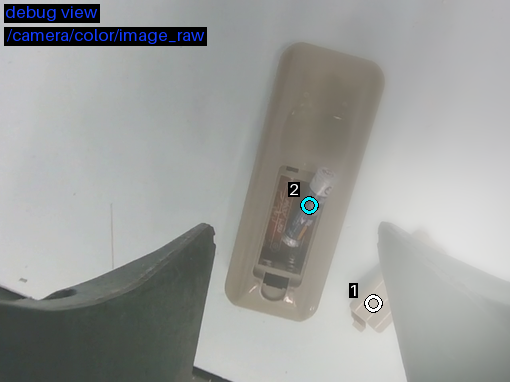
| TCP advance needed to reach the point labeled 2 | 1.3 centimetres |
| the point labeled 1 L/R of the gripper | right |
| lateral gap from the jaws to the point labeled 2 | 0.6 centimetres to the right |
